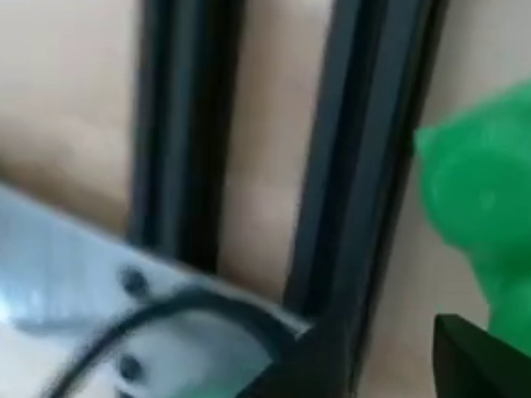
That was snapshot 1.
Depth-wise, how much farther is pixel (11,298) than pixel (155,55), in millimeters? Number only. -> 32
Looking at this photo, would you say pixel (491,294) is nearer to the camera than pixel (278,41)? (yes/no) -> yes
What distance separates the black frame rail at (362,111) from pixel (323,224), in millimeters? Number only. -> 30
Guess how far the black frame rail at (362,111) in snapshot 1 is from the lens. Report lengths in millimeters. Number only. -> 139
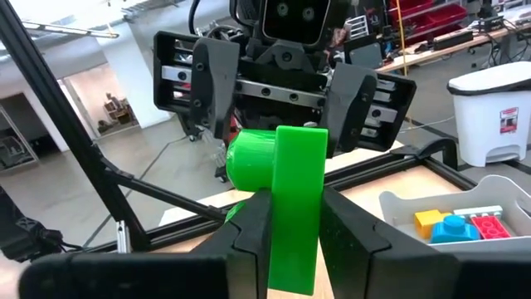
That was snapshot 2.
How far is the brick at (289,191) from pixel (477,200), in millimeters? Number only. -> 492
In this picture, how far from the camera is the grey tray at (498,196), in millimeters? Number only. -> 420
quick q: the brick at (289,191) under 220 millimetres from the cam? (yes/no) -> yes
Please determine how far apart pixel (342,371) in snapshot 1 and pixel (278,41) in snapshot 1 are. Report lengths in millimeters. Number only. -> 101
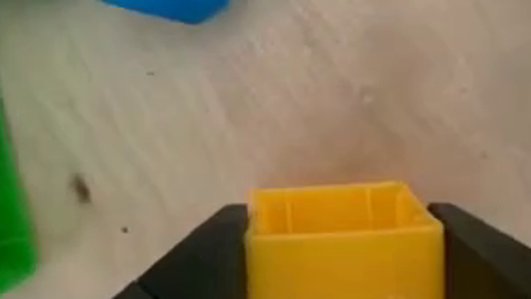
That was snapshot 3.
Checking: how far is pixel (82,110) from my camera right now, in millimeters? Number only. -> 122
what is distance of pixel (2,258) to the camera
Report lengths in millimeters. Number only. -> 116
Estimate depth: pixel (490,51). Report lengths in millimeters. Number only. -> 116
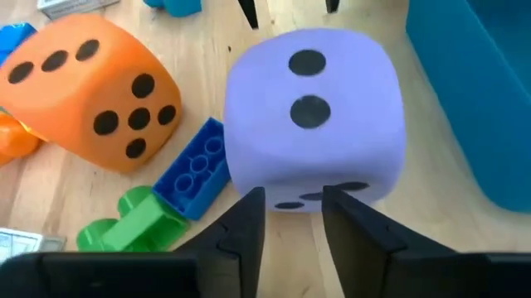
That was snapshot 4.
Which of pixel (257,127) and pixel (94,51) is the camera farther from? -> pixel (94,51)
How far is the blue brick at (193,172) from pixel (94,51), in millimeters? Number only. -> 94
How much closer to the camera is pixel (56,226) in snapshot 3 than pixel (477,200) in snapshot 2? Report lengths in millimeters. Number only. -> 315
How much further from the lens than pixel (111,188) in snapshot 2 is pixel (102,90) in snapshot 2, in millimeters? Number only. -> 4325
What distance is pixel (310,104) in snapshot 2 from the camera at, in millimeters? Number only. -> 190
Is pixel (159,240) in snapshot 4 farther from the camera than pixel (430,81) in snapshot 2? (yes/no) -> no
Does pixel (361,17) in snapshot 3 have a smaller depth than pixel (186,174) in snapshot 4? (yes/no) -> yes
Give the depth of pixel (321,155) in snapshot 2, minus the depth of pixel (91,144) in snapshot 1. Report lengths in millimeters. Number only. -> -103
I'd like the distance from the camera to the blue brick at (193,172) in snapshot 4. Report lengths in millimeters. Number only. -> 183
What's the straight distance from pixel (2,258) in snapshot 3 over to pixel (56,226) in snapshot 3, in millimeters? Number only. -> 13
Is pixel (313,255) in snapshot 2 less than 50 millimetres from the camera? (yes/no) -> no
